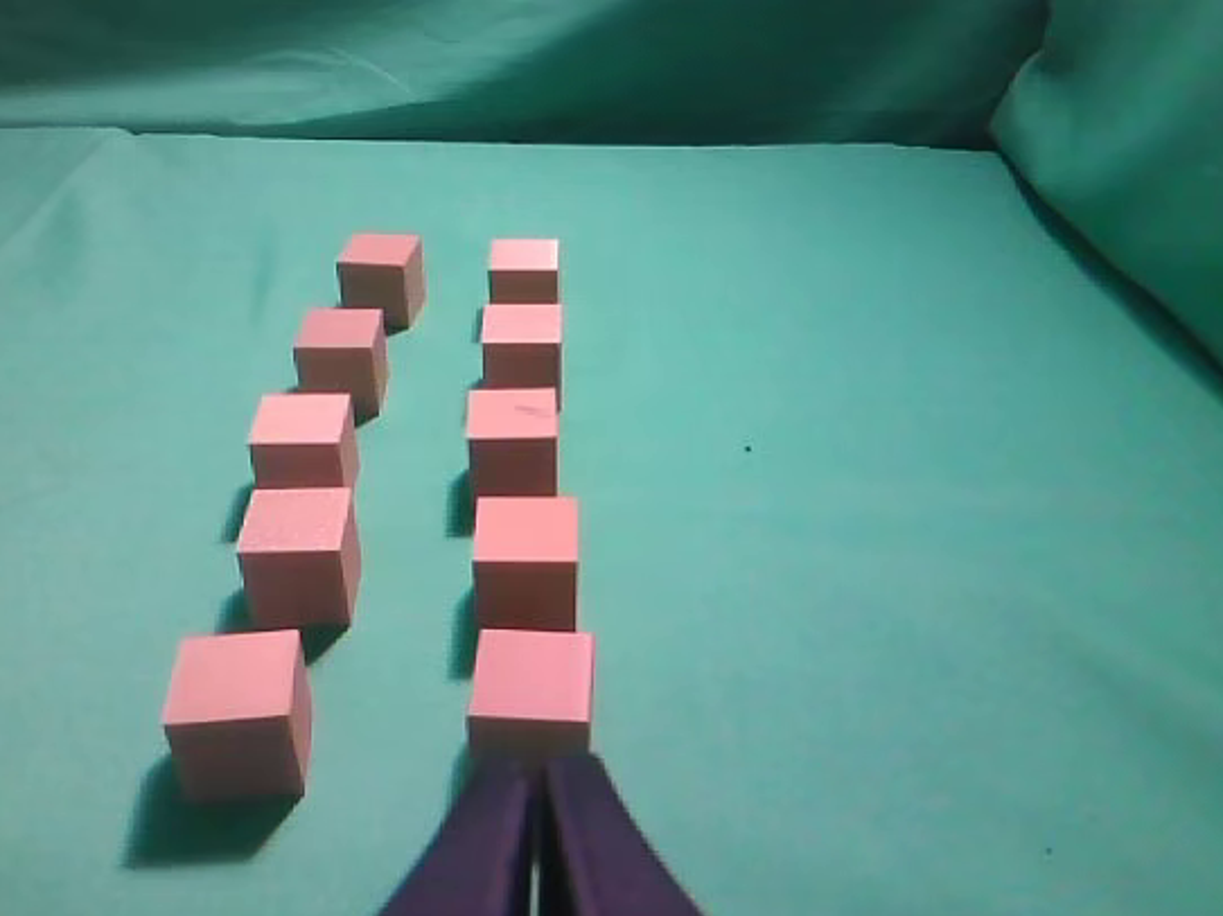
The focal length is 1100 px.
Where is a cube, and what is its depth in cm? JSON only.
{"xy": [240, 698], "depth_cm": 26.2}
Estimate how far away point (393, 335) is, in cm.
47.7
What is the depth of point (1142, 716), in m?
0.298
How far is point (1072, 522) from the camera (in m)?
0.366
